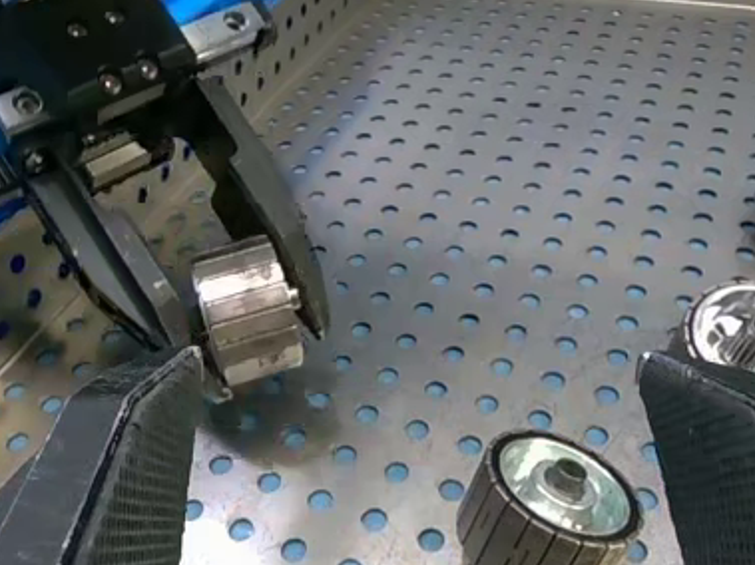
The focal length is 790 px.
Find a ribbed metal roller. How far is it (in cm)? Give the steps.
Location: (550, 518)
Edge pixels: (471, 486), (622, 561)
Apparent span = sqrt((622 - 471)^2 + (561 - 486)^2) = 169 px
Real span ≈ 3.4 cm
Depth = focal length * real span / apparent span = 790 * 3.4 / 169 = 15.9 cm
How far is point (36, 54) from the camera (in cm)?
19.3
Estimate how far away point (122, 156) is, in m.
0.234
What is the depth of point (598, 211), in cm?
26.9
